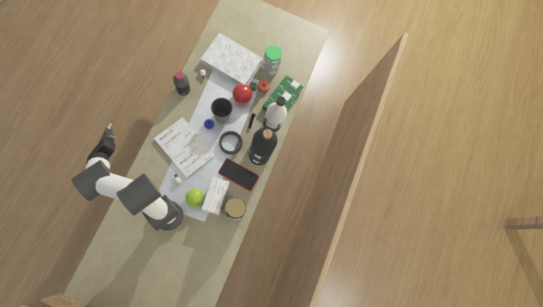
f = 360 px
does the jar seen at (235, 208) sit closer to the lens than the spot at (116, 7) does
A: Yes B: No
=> A: Yes
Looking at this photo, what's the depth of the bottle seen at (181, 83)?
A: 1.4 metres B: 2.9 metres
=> A: 1.4 metres
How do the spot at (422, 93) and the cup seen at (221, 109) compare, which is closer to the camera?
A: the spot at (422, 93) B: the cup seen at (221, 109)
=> B: the cup seen at (221, 109)
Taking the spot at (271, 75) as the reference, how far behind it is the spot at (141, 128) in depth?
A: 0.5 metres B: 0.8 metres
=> A: 0.5 metres
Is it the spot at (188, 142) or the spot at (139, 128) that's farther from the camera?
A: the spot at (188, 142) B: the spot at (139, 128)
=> B: the spot at (139, 128)
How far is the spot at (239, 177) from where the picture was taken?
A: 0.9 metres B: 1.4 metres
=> B: 1.4 metres
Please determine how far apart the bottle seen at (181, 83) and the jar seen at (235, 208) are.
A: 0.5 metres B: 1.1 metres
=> A: 0.5 metres
